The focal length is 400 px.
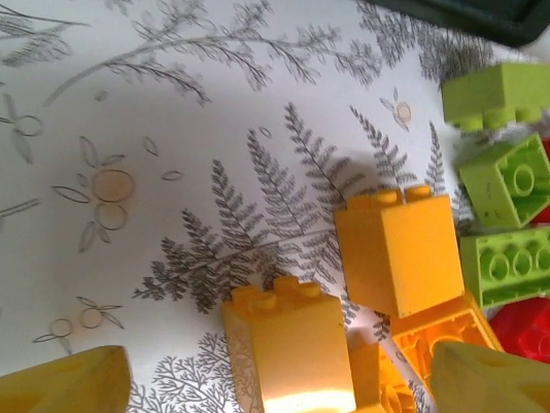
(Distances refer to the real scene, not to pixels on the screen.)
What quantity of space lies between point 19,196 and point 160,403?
0.082 m

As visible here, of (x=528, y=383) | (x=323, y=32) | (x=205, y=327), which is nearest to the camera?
(x=528, y=383)

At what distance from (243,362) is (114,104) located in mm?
95

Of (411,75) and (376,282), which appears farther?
(411,75)

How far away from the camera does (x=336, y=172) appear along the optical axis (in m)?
0.165

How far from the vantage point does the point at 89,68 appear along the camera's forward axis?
130mm

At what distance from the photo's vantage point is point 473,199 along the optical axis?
0.609ft

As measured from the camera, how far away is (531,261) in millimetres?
193

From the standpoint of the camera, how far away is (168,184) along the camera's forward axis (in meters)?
0.139

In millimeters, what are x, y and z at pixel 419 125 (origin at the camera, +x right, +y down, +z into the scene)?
(66, -37, 183)

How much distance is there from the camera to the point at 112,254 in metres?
0.131

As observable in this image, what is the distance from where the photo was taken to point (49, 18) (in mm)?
126

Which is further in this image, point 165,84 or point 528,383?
point 165,84

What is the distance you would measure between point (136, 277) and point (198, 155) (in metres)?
0.047

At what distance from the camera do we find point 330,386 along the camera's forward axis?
12.4 centimetres

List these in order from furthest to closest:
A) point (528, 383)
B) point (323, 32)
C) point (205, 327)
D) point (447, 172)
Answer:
point (447, 172)
point (323, 32)
point (205, 327)
point (528, 383)

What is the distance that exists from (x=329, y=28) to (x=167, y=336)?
0.135 metres

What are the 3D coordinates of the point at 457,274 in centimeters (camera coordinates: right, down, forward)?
(6.7, 2.5, 14.7)

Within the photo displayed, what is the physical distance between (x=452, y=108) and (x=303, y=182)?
0.271 ft

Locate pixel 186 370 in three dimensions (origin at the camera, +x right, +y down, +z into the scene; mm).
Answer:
(-31, 58, 139)

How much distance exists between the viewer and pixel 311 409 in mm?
122

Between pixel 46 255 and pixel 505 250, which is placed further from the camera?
pixel 505 250

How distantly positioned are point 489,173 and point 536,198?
0.032 m
